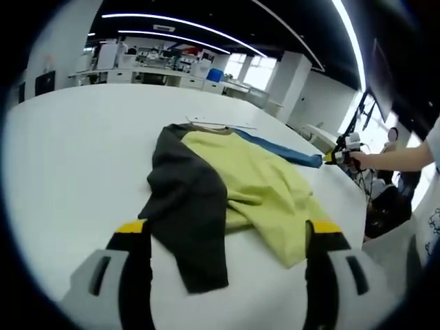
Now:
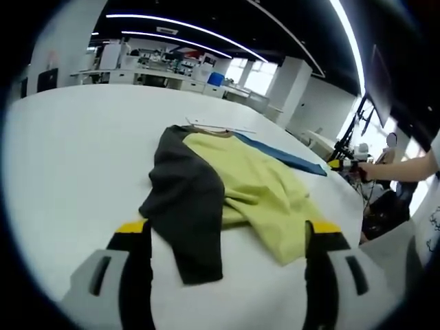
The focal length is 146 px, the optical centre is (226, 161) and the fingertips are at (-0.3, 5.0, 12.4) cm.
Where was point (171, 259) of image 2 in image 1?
[174, 267]
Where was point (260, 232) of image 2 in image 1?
[264, 235]
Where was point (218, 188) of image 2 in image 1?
[220, 190]
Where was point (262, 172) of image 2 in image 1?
[264, 170]
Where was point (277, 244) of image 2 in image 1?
[282, 246]
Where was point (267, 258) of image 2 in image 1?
[272, 262]
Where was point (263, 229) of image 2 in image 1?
[267, 232]
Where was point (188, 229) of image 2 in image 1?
[190, 235]
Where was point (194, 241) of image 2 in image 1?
[197, 248]
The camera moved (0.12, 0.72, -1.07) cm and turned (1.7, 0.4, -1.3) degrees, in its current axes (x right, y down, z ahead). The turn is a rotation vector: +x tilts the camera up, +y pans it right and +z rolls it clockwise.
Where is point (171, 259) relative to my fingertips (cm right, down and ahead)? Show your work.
In image 1: (174, 267)
Lens distortion: too large to triangulate
Depth ≈ 12.3 cm
Right of the camera ≈ -6.0 cm
Down from the camera ≈ 10.6 cm
From the fingertips = (right, down, depth) − fingertips = (-6.0, 10.6, 12.3) − (-0.3, 5.0, 12.4) = (-5.7, 5.6, -0.1) cm
If I closed now, would that point be between the fingertips? no
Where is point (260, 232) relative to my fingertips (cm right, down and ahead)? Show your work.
In image 1: (264, 235)
Lens distortion: too large to triangulate
Depth ≈ 17.9 cm
Right of the camera ≈ 4.6 cm
Down from the camera ≈ 9.8 cm
From the fingertips = (right, down, depth) − fingertips = (4.6, 9.8, 17.9) − (-0.3, 5.0, 12.4) = (4.9, 4.8, 5.5) cm
If I closed now, would that point be between the fingertips? no
